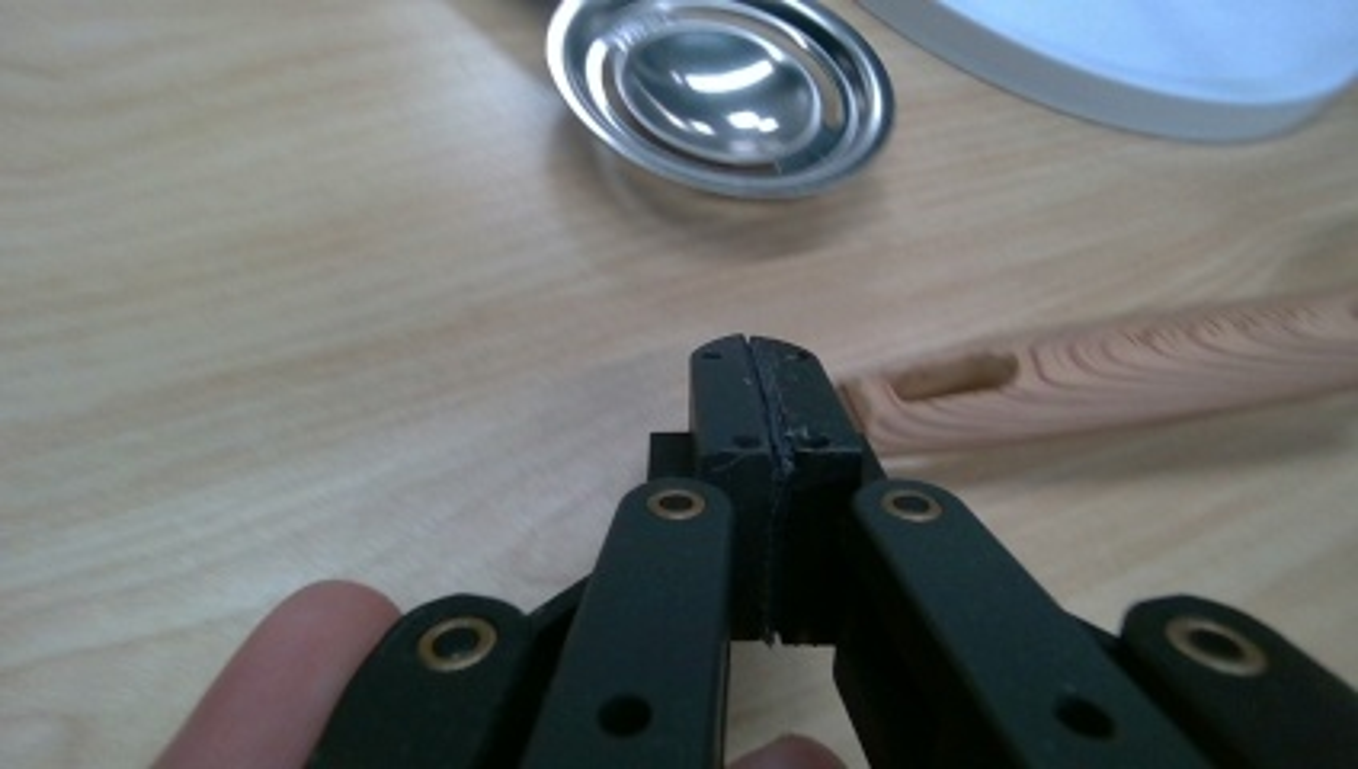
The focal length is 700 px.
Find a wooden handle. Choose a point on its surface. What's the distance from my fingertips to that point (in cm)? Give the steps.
Where the fingertips would meet: pixel (738, 430), depth ≈ 11.4 cm
Wooden handle: pixel (1237, 357), depth ≈ 12.0 cm
Forward = object depth - fingertip depth = 12.0 - 11.4 = 0.6 cm
Right of the fingertips ≈ 8.8 cm
Down from the fingertips ≈ -1.2 cm
Distance = sqrt(forward^2 + right^2 + down^2) = sqrt(0.6^2 + 8.8^2 + (-1.2)^2) = 8.9 cm
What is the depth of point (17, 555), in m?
0.090
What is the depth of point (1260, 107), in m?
0.185
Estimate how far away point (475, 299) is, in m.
0.122
